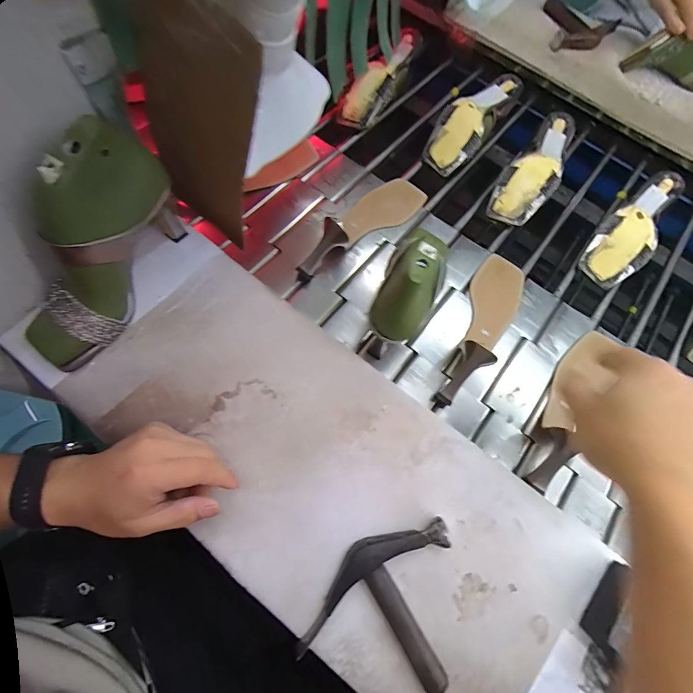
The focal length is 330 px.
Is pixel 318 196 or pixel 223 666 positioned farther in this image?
pixel 318 196

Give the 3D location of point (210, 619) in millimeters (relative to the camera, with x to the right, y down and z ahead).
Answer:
(-180, 360, 430)

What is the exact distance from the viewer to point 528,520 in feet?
1.133

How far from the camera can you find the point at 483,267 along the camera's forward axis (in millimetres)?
508

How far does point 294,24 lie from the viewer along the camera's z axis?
0.301 metres

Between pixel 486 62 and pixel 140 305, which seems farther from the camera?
pixel 486 62

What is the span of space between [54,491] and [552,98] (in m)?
1.014

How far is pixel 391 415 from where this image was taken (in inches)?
14.59

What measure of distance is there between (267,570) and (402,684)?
155 mm

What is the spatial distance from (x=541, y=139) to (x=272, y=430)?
63.9 cm

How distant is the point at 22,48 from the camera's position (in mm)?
260

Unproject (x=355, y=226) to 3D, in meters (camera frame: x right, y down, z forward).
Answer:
(0.014, -0.190, 0.516)

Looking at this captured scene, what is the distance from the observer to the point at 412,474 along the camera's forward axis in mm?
354

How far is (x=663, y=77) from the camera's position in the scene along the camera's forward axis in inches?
24.96

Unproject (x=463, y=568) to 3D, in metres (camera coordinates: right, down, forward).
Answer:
(0.118, 0.223, 0.327)

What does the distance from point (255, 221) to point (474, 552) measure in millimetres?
533

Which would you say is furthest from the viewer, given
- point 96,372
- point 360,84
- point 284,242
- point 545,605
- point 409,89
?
point 409,89

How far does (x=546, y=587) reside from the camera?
0.326 metres

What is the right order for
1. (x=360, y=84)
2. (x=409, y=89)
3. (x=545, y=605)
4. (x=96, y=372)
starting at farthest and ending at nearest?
(x=409, y=89) > (x=360, y=84) > (x=96, y=372) > (x=545, y=605)

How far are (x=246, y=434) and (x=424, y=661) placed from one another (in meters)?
0.263

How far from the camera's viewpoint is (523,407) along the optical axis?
0.445m

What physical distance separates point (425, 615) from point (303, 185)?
1.975 ft

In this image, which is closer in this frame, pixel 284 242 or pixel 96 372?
pixel 96 372
